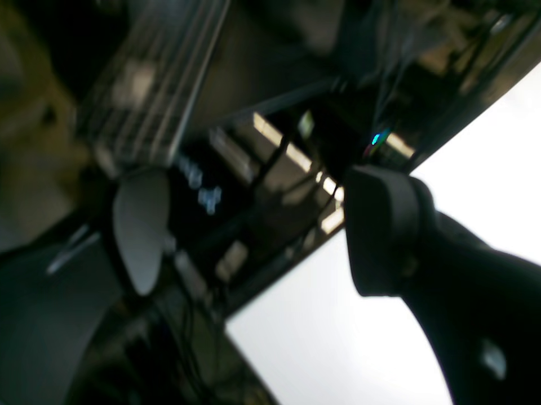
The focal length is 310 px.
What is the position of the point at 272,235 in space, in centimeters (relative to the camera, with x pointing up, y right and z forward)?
(-8.6, 0.4, 80.2)

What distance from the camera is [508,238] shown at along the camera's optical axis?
0.437 meters

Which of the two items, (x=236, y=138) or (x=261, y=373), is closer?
(x=261, y=373)

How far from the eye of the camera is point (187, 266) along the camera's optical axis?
735 mm

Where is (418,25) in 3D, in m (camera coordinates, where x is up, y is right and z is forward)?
(0.299, 0.249, 0.523)

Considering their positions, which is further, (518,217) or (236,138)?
(236,138)

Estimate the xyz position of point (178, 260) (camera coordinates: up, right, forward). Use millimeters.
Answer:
(-141, -224, 739)

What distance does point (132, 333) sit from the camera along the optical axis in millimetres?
857

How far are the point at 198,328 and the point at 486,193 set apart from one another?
0.788 metres

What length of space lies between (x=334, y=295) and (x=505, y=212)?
0.310 m

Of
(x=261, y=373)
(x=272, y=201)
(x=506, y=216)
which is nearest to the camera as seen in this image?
(x=261, y=373)

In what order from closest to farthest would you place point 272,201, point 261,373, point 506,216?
point 261,373
point 506,216
point 272,201

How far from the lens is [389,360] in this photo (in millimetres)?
326

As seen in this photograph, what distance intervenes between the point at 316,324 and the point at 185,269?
470 millimetres

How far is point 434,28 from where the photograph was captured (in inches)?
20.85

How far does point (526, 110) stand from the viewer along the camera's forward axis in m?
0.616

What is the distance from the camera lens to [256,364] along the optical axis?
303 millimetres

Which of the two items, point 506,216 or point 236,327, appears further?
point 506,216

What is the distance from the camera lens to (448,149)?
519mm

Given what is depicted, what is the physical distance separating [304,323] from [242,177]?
605 millimetres

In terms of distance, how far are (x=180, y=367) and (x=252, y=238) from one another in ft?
1.377

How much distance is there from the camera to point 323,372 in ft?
1.016

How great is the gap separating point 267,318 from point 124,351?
0.704 metres
